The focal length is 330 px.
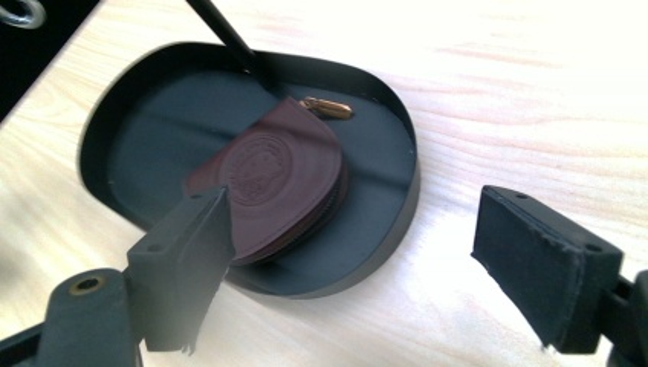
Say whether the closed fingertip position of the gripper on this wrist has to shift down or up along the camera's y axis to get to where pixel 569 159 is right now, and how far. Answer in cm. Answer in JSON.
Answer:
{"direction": "up", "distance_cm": 1.9}

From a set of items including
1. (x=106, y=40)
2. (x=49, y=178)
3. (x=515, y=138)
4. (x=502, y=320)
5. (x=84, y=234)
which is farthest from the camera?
(x=106, y=40)

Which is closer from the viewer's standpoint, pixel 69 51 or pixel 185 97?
pixel 185 97

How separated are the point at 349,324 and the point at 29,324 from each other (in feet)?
0.857

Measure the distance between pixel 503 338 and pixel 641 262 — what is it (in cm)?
7.1

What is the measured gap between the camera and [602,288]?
65 mm

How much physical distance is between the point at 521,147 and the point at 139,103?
0.327m

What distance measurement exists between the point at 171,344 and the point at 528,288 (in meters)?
0.082

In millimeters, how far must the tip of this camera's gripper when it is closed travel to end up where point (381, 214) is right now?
91

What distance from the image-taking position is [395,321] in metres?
0.175

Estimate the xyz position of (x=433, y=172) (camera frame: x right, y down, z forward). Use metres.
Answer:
(0.066, -0.007, 0.200)

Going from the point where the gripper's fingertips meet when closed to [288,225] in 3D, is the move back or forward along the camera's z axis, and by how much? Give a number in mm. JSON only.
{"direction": "forward", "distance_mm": 74}

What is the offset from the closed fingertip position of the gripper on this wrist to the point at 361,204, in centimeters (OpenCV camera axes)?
(1.5, 0.6, 9.3)

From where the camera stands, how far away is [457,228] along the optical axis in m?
0.183

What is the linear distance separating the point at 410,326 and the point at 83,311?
0.154 metres

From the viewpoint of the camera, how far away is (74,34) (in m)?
0.448

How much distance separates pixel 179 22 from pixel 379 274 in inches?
13.66

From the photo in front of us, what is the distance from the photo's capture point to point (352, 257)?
195mm

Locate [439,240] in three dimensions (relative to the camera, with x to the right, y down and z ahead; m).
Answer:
(0.064, 0.032, 0.184)

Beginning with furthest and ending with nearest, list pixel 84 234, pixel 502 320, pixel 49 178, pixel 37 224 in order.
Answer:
pixel 49 178 > pixel 37 224 > pixel 84 234 > pixel 502 320

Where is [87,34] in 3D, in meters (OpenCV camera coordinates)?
(-0.306, -0.193, 0.429)

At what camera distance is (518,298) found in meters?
0.082

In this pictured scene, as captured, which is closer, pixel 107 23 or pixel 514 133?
pixel 514 133

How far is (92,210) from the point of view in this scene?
0.290 meters

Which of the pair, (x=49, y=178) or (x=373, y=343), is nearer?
(x=373, y=343)

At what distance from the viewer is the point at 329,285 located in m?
0.167

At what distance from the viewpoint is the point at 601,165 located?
0.560 feet
